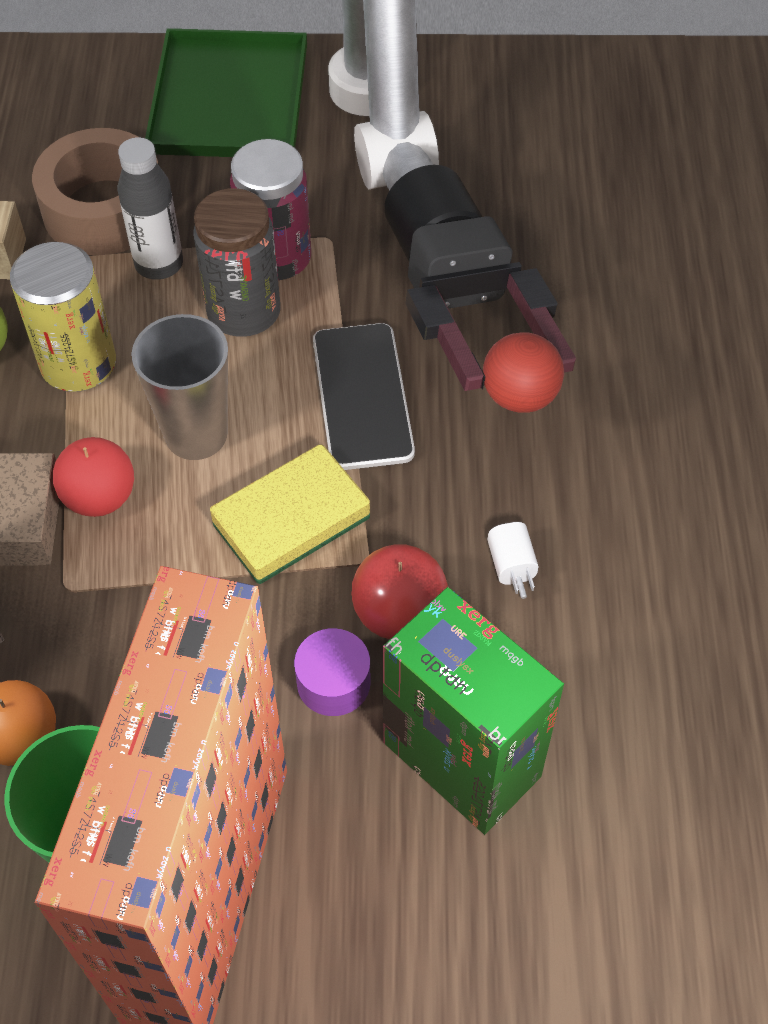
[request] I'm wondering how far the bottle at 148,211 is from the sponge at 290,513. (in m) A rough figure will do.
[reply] ~0.30 meters
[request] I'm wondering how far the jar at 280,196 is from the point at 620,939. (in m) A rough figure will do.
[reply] ~0.65 meters
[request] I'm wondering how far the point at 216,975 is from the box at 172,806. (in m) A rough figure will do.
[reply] ~0.24 meters
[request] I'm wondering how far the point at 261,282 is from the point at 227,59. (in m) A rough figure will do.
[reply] ~0.37 meters
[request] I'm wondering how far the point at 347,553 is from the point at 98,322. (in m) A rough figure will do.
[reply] ~0.28 meters
